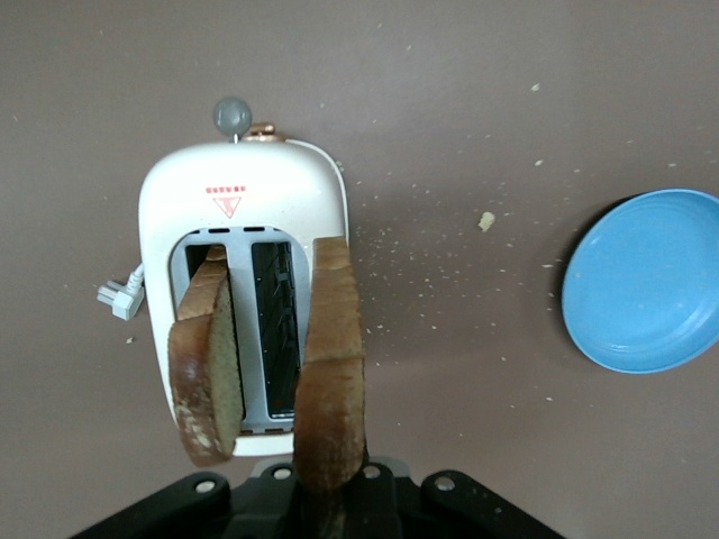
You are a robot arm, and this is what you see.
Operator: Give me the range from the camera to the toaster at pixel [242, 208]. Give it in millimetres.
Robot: Around 264 mm.
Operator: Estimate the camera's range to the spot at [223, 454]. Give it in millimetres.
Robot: The depth is 236 mm.
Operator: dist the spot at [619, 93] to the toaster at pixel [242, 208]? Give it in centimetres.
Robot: About 37.3 cm, straight-line.
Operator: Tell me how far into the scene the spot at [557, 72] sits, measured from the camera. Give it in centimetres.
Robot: 40.2 cm from the camera.
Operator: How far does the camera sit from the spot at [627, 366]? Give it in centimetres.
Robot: Roughly 47.1 cm from the viewpoint.
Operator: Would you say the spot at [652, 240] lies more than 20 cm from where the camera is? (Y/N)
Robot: Y.
